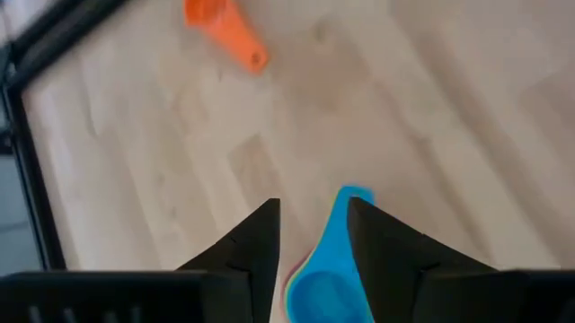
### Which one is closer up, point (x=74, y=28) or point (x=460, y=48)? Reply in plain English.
Out of point (x=74, y=28) and point (x=460, y=48), closest to the camera is point (x=460, y=48).

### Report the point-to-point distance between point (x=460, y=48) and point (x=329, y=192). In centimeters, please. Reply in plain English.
The estimated distance from point (x=329, y=192) to point (x=460, y=48) is 19.0 cm.

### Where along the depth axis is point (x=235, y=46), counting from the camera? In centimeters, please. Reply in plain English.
Point (x=235, y=46) sits 33.4 cm from the camera.

